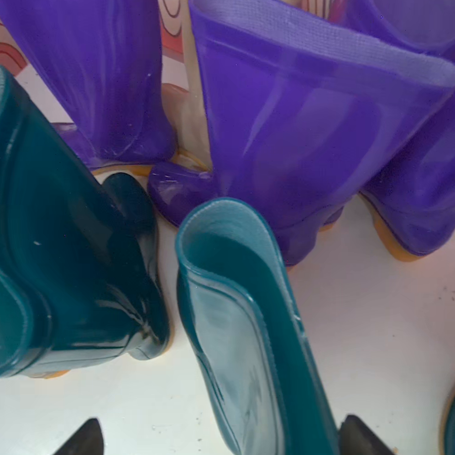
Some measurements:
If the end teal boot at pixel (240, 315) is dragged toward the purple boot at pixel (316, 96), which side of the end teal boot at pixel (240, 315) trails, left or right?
left
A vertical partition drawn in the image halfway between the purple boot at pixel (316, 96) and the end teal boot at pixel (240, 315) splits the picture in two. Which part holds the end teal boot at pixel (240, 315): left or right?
left
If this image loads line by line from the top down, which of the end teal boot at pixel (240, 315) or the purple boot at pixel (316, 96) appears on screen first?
the purple boot
